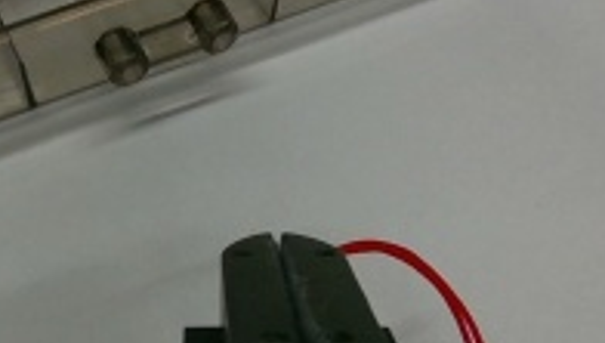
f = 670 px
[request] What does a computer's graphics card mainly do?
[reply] It processes and renders the images shown on the screen.
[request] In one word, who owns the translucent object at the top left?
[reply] The photo can't tell me who owns it.
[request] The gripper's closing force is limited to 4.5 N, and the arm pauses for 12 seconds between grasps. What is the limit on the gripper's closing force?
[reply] 4.5 N
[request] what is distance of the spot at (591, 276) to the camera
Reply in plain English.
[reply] The depth is 17.4 cm.
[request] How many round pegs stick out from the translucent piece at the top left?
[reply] Two pegs
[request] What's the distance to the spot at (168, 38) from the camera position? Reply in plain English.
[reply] Roughly 16.9 cm from the viewpoint.
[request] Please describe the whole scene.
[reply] A black two-fingered gripper reaches in from the bottom edge over a plain pale grey surface, with red wire curving away on its right. At the top left is part of a translucent, brownish object with short round pegs on it.
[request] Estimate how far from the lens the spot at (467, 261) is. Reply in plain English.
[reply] I'd estimate 17.0 cm.
